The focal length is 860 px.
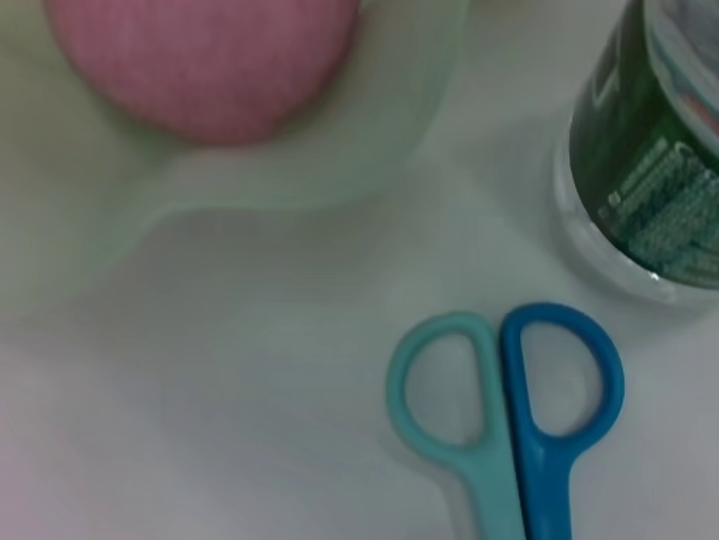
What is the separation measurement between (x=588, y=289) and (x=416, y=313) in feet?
0.13

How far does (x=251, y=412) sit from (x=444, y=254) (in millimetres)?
60

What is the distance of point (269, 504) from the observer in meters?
0.20

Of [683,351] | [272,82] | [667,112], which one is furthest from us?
[683,351]

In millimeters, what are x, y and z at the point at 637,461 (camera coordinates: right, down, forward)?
(63, 43, 195)

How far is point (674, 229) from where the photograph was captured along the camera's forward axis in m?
0.15

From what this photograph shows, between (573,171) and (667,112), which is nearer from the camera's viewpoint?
(667,112)

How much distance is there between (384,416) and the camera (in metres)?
0.20

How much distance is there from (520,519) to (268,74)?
109 mm

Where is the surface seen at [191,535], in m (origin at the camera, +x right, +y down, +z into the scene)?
(-0.038, 0.061, 0.195)

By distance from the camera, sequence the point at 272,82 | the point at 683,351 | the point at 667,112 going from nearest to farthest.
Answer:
the point at 667,112
the point at 272,82
the point at 683,351

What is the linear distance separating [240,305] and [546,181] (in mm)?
80

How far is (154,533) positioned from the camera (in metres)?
0.20

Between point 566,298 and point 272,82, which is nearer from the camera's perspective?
point 272,82

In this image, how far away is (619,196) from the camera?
0.16 metres

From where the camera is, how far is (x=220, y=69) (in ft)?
0.57

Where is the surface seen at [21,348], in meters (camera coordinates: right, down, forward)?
(-0.081, 0.019, 0.207)

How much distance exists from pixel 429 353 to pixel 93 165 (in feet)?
0.31

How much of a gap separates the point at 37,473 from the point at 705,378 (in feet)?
0.51

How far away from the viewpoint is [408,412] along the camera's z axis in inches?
7.77

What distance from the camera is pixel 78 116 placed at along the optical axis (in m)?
0.22

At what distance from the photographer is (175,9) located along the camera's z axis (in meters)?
0.17
